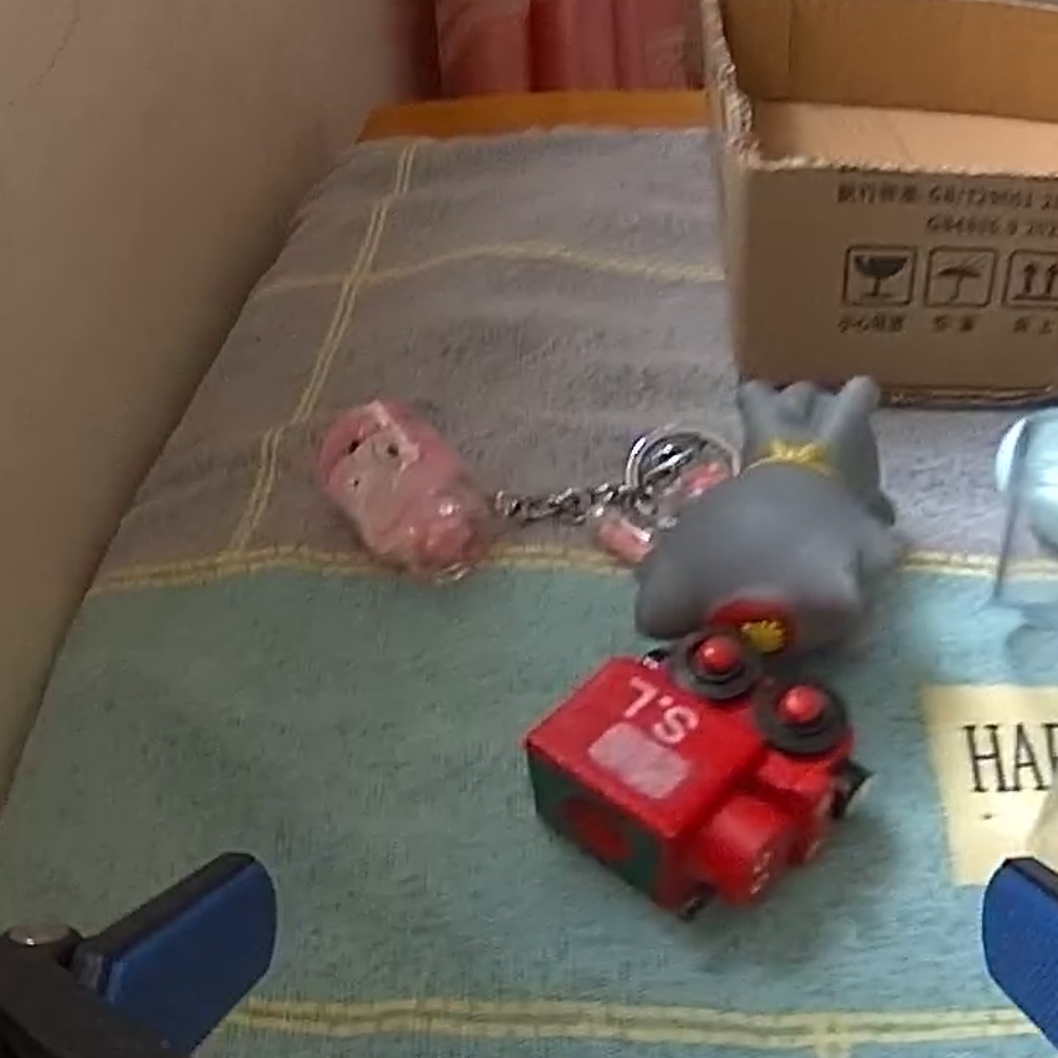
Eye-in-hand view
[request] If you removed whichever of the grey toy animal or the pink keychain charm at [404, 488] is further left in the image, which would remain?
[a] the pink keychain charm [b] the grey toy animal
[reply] [b]
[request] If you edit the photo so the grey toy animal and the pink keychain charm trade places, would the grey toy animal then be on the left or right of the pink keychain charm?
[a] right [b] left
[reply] [b]
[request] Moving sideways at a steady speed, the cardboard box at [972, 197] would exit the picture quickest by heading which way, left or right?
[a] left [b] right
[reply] [b]
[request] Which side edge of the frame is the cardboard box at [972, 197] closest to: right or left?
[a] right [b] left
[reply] [a]
